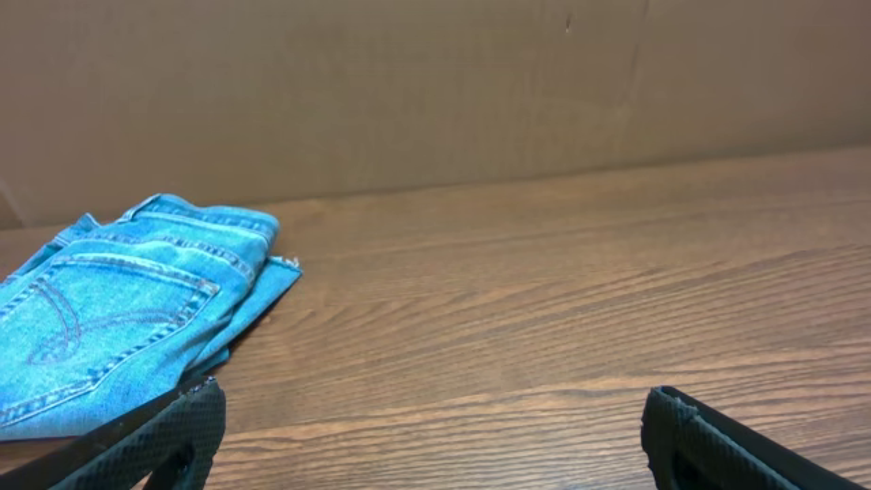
I need to know whether the stitched back pocket is less than 9 inches from the hand's fingertips.
a. No b. Yes
Answer:
a
